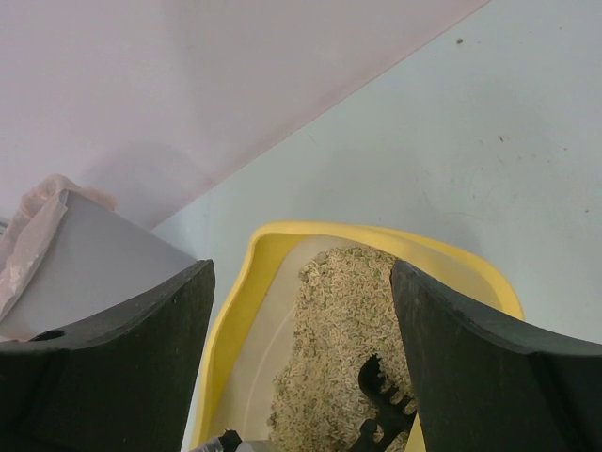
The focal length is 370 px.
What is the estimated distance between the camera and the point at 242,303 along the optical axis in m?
0.41

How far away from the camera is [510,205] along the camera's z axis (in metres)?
0.40

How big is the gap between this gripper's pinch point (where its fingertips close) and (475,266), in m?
0.19

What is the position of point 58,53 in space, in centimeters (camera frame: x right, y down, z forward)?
(-37.4, -26.6, 55.1)

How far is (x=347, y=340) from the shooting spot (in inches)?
16.07

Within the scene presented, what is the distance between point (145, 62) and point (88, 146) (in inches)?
9.10

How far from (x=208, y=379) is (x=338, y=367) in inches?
5.51

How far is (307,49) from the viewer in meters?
0.59

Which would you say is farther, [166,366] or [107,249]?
[107,249]

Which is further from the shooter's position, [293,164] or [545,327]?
[293,164]

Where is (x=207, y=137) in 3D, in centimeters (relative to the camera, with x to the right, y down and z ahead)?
(-19.0, -17.8, 71.1)

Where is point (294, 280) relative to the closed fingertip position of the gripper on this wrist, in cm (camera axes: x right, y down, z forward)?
(-1.2, 4.9, 32.7)

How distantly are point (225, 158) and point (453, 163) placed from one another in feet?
1.54

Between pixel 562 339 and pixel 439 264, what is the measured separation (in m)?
0.20

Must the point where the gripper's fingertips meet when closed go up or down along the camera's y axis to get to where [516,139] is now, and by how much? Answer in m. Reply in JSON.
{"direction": "up", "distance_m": 0.120}

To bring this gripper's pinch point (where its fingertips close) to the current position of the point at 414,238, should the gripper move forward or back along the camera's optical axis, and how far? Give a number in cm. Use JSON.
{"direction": "forward", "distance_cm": 15.3}

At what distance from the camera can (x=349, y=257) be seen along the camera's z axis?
0.43 metres

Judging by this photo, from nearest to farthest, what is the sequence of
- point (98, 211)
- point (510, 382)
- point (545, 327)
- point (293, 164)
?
point (510, 382) < point (545, 327) < point (98, 211) < point (293, 164)

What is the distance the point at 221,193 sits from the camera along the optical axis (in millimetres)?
776

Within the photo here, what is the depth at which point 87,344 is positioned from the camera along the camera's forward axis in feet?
0.22

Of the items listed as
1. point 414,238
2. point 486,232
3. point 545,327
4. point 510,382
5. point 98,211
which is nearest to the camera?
point 510,382

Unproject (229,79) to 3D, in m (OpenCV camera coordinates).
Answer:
(-0.128, -0.251, 0.615)

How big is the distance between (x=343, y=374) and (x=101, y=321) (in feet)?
1.16

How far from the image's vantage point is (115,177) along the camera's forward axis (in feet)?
2.54

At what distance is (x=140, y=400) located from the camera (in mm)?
83

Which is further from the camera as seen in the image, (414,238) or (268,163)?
(268,163)

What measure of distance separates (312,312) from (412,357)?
1.117ft
